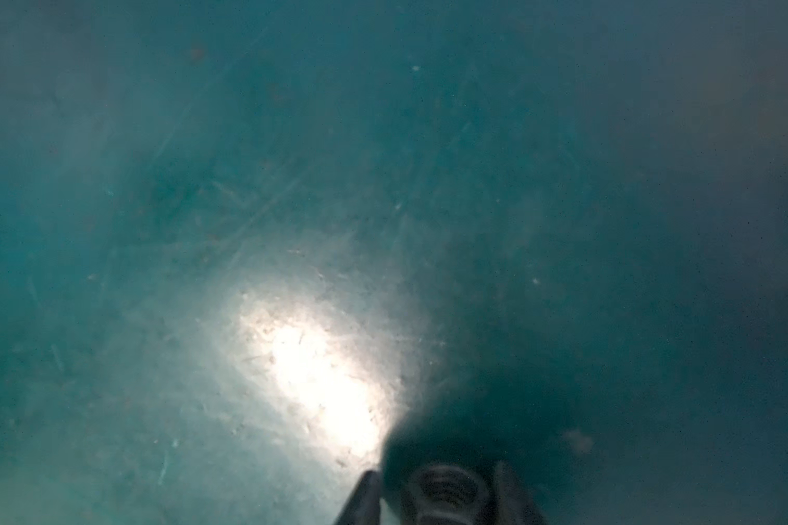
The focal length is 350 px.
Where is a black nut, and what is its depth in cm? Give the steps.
Location: (447, 501)
Edge pixels: (401, 514), (493, 514)
Size in pixels = 493 − 401 = 92 px
True size ≈ 2.2 cm
Depth = focal length × true size ÷ size in pixels = 350 × 2.2 ÷ 92 = 8.4 cm
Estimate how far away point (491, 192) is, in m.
0.092
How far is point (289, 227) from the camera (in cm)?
9.9
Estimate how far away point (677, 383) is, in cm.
8.9
